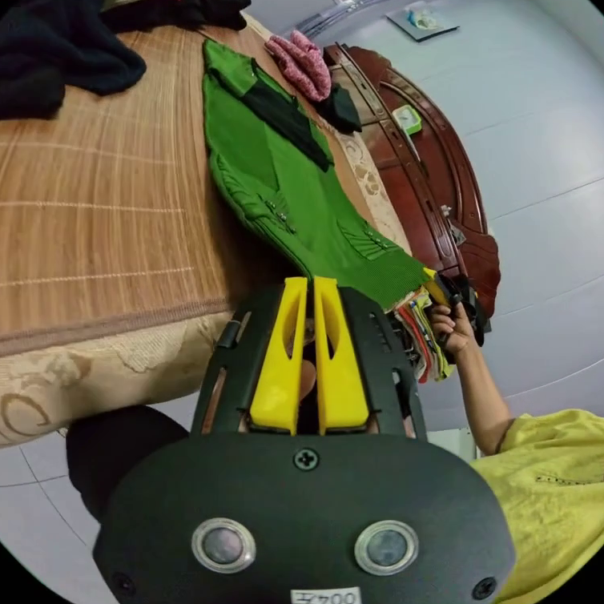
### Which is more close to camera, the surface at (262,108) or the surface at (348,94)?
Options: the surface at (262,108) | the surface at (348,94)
the surface at (262,108)

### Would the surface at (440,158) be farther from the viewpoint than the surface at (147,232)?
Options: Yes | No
Yes

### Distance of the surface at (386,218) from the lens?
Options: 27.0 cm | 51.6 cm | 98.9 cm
98.9 cm

